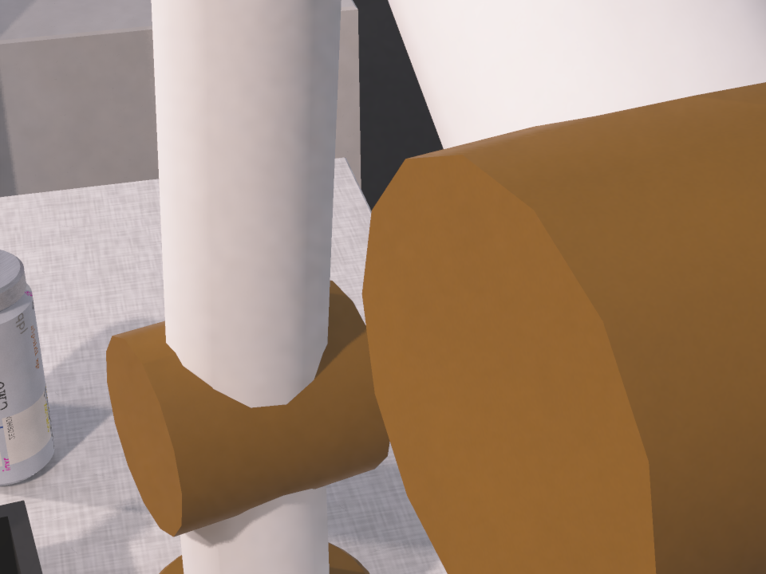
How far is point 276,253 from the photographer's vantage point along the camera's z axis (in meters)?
0.660

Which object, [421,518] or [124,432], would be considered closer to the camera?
[421,518]

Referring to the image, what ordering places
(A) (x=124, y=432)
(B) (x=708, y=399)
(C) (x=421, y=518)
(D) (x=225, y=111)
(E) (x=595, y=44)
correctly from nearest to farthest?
(B) (x=708, y=399)
(E) (x=595, y=44)
(C) (x=421, y=518)
(D) (x=225, y=111)
(A) (x=124, y=432)

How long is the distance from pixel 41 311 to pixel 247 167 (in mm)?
547

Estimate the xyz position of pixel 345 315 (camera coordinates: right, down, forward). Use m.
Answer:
(-0.017, 0.013, 0.742)

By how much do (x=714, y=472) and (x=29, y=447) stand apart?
768 mm

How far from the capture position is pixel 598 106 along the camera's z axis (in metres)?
0.285

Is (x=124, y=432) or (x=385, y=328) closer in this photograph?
(x=385, y=328)

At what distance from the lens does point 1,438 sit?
945mm

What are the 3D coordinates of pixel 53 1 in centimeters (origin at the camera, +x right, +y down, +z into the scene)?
(-48.2, -41.9, 231.4)

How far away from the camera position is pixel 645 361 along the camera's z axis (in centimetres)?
23.7

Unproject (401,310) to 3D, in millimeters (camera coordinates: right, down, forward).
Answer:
(4, 4, 301)

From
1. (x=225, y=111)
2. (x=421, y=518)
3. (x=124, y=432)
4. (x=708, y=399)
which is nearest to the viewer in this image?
(x=708, y=399)

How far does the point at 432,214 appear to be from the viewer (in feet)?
0.912

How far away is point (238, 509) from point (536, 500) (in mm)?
477

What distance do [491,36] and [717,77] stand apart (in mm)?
45

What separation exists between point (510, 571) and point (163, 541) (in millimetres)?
662

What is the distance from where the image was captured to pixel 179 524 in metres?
0.720

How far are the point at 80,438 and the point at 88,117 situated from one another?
1334 millimetres

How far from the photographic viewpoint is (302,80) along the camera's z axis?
24.18 inches

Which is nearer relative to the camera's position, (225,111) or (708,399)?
(708,399)

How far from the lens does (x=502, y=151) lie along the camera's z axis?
0.263 metres

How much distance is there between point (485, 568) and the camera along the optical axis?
29.7 cm
